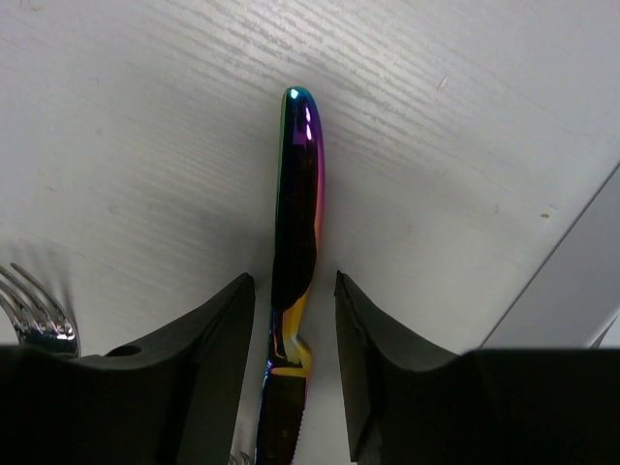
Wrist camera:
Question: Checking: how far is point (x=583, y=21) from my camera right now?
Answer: 11.9 cm, roughly.

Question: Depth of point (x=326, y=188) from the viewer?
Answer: It's about 13.6 cm away.

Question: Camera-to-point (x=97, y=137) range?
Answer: 12.8 cm, roughly.

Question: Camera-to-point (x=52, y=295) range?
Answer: Roughly 14.8 cm.

